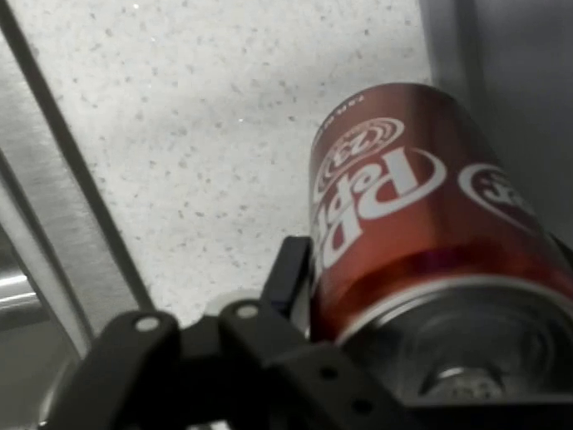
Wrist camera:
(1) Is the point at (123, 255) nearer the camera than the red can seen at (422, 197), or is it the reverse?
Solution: the red can seen at (422, 197)
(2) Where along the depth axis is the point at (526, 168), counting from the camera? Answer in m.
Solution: 0.239 m
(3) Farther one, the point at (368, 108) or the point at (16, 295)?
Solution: the point at (16, 295)
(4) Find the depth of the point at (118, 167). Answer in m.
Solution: 0.247 m
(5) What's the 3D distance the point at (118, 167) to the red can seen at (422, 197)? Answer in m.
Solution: 0.149 m
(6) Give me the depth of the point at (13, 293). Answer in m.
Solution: 0.407 m
